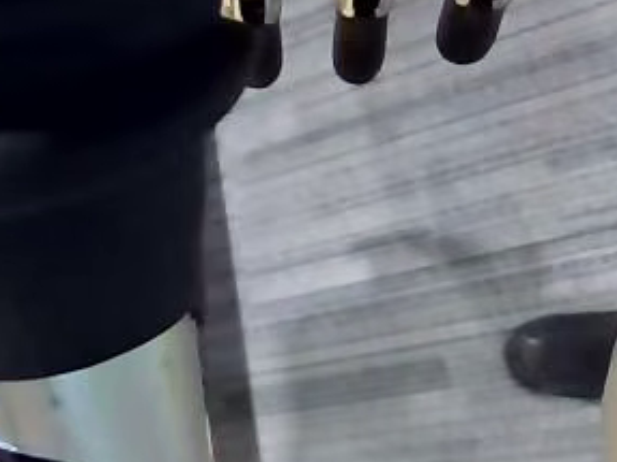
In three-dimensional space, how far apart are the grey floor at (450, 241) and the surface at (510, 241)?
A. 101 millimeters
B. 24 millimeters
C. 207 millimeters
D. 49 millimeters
D

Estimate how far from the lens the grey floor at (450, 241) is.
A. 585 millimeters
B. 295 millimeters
A

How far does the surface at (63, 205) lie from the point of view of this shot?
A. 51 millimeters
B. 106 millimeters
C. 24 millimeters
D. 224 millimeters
A

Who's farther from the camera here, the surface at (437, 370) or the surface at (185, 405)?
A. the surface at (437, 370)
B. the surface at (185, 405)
A

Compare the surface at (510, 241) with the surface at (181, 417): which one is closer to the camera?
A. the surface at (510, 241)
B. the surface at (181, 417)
B

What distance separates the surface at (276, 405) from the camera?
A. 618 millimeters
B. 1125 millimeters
A

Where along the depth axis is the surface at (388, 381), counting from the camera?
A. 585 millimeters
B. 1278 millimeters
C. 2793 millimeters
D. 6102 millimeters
A

